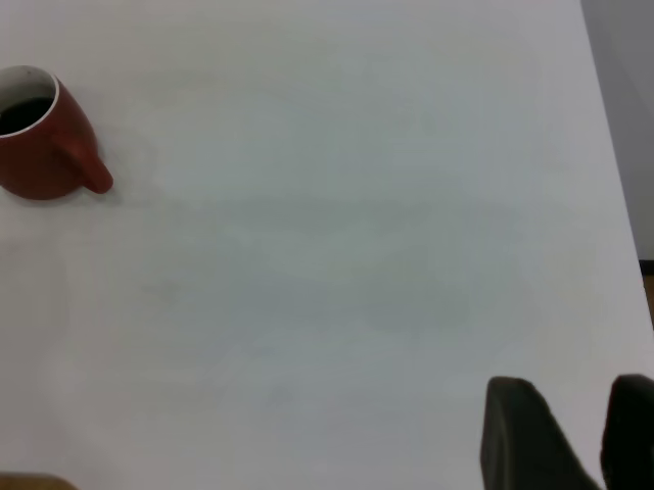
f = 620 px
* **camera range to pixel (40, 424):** 0.469 m.
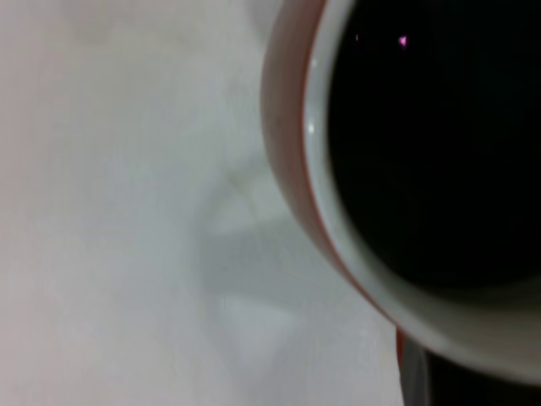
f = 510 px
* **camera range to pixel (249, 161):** 0.184 m.
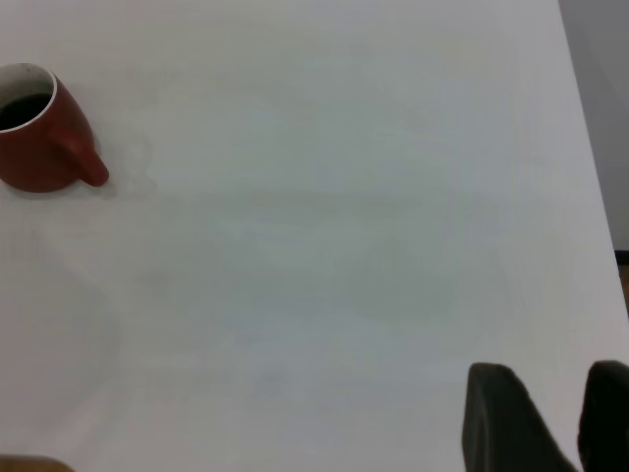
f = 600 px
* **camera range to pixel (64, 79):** 0.634 m.
